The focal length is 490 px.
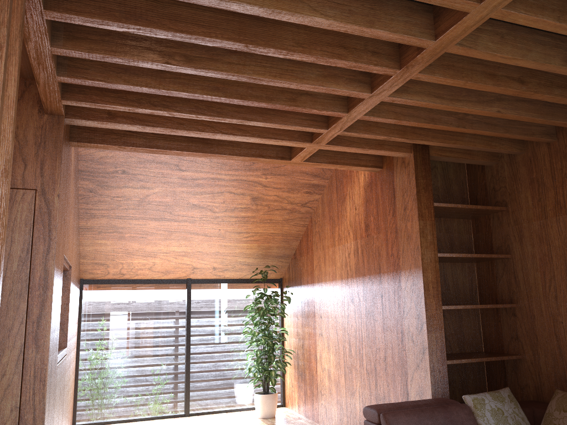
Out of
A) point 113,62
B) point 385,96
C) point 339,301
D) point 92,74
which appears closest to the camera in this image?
point 113,62

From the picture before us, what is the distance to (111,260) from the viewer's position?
5322 millimetres

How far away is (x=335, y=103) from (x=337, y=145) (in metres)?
0.61

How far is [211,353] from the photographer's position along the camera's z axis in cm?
583

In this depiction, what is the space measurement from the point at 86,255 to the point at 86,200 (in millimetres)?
861

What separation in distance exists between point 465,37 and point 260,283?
4480 millimetres

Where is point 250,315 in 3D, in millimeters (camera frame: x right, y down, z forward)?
(-480, 1153, 5669)

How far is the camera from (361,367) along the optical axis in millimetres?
4277

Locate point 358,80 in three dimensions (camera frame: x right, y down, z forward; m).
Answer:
(0.36, -0.72, 2.64)

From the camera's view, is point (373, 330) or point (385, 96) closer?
point (385, 96)

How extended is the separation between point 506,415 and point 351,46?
7.90 ft

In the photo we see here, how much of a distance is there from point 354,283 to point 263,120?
202 cm

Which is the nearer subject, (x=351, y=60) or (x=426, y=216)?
(x=351, y=60)

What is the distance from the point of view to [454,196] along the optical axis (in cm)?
426

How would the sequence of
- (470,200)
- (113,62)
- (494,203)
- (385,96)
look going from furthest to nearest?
(470,200)
(494,203)
(385,96)
(113,62)

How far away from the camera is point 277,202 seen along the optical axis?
5172mm

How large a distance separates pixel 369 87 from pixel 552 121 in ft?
4.35

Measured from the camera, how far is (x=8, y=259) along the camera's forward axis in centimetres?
260

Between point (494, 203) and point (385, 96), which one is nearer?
point (385, 96)

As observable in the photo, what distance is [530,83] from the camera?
269 cm

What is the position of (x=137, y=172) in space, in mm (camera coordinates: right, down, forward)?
(-1407, -386, 4471)

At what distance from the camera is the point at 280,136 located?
333 cm

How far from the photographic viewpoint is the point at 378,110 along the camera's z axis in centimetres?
299
